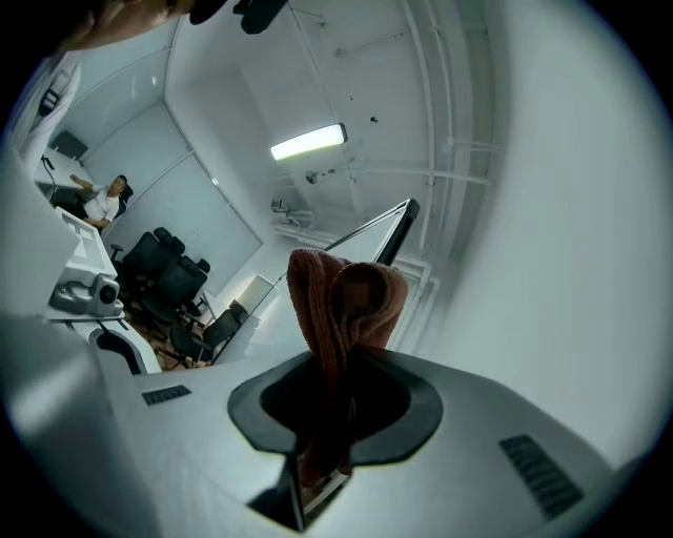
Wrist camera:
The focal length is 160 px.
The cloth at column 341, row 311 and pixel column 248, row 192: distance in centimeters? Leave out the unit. 397
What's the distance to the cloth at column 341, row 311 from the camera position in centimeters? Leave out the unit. 9
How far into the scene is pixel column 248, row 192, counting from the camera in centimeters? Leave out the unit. 306
